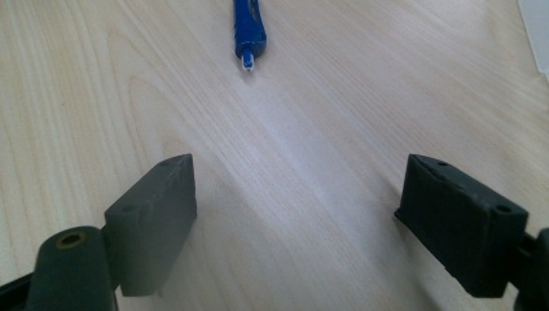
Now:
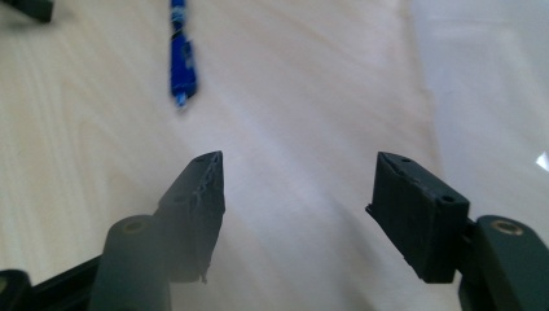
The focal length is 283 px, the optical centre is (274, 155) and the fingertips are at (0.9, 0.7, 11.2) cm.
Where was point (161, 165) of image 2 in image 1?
[225, 132]
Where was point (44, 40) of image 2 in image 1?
out of view
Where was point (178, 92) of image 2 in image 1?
[244, 51]
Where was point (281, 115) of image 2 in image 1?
[364, 89]
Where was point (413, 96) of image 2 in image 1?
[524, 79]
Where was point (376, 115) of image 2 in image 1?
[479, 98]
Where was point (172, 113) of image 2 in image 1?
[237, 74]
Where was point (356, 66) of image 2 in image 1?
[451, 40]
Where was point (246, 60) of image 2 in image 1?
[321, 22]
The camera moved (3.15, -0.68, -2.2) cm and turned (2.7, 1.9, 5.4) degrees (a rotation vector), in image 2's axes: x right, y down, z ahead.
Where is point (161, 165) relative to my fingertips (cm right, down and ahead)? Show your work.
Same point in image 1: (225, 132)
Lens distortion: small
Without the rotation = (225, 132) rotated by (-2.7, -1.9, -5.4) degrees = (214, 150)
Parallax in x = 214 - 161 = 53 px
Pixels from centre = 214 - 274 = -60 px
Depth = (focal length × move right - pixels from centre × move ahead) / parallax = (283 × 3.15 - (-60) × (-2.2)) / 53 = (891.45 - 132) / 53 = 759.45 / 53 = 14.3 cm
Right of the camera = (x - centre x) × depth / focal length = (161 - 274) × 14.3 / 283 = -5.7 cm
Down from the camera = (y - centre y) × depth / focal length = (165 - 155) × 14.3 / 283 = 0.5 cm
Offset = (right, down, depth) - fingertips = (-5.7, 0.5, 14.3) - (0.9, 0.7, 11.2) = (-6.6, -0.2, 3.1) cm
If I closed now, would that point be between the fingertips? no
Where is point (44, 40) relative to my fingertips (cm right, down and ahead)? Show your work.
Same point in image 1: out of view, so can't triangulate
Depth by eye ≈ 19.9 cm
Right of the camera = (x - centre x) × depth / focal length = (44 - 274) × 19.9 / 283 = -16.2 cm
Down from the camera = (y - centre y) × depth / focal length = (40 - 155) × 19.9 / 283 = -8.1 cm
Offset = (right, down, depth) - fingertips = (-16.2, -8.1, 19.9) - (0.9, 0.7, 11.2) = (-17.1, -8.8, 8.7) cm
If I closed now, would that point be between the fingertips? no
